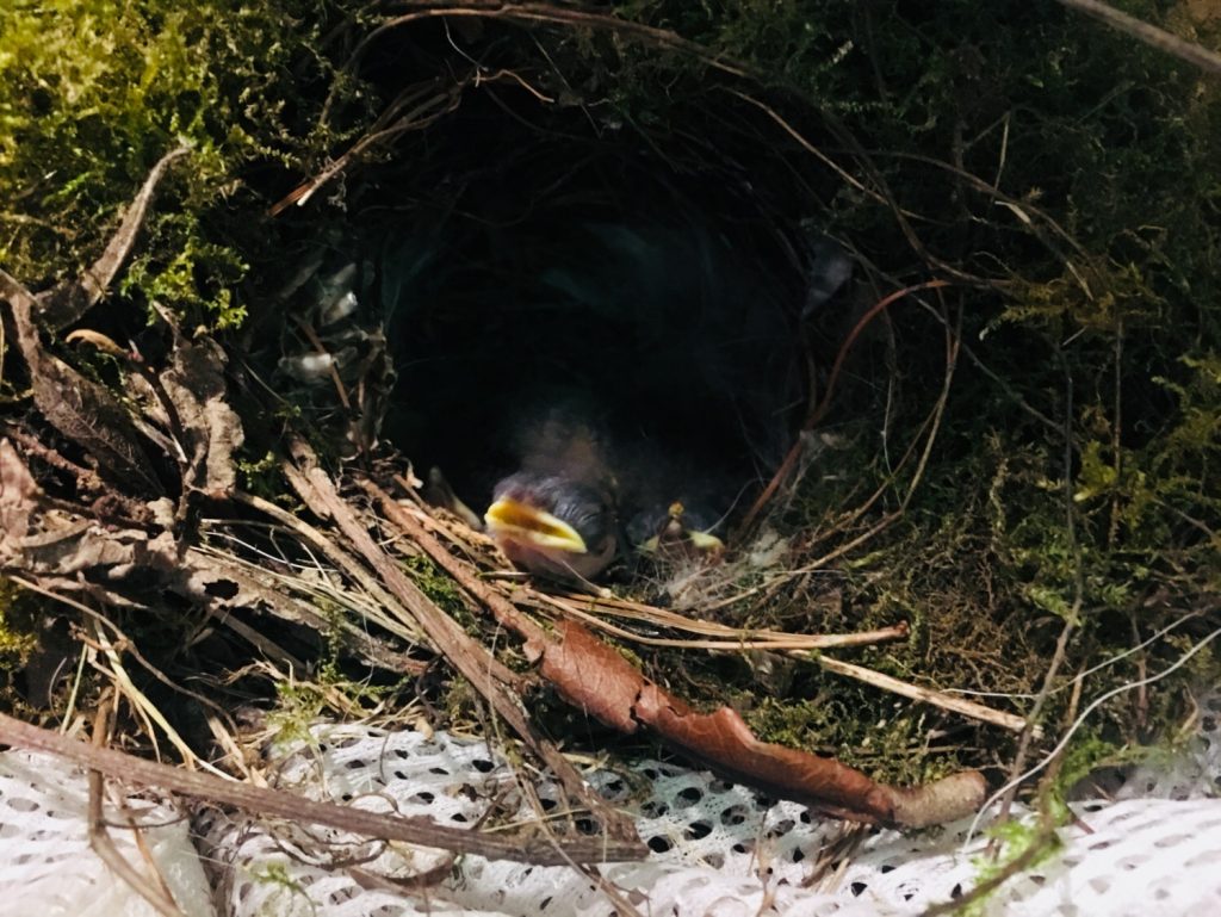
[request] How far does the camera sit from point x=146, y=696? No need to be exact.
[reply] 18 centimetres.
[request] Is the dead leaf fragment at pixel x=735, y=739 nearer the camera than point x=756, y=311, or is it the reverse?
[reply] The dead leaf fragment at pixel x=735, y=739.
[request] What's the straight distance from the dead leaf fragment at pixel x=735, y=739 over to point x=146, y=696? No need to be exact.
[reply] 8 centimetres.
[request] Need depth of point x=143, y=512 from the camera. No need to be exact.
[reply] 17 centimetres.
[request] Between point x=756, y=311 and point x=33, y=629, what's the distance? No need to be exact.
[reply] 13 centimetres.
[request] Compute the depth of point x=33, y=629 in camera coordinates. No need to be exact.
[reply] 17 centimetres.
